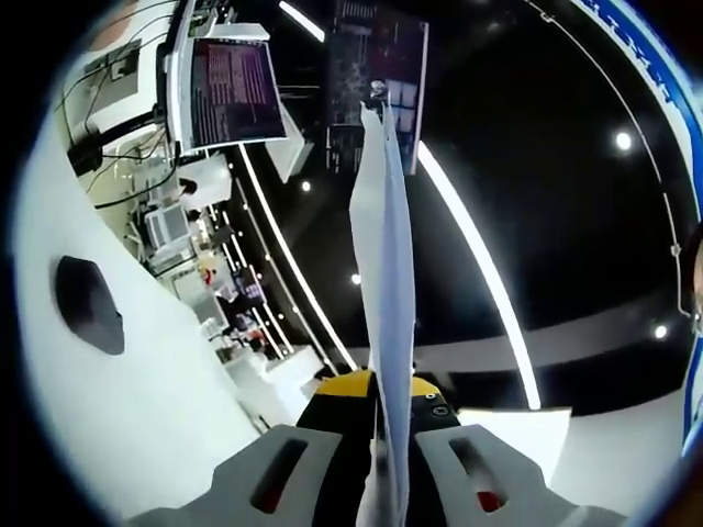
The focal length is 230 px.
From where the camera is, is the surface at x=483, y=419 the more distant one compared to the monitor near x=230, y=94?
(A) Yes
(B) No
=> A
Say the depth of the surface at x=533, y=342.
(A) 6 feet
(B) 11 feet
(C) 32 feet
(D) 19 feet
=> A
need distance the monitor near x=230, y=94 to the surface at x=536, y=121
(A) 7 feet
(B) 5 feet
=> A
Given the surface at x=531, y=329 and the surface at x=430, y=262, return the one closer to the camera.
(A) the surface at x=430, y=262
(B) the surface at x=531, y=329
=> B
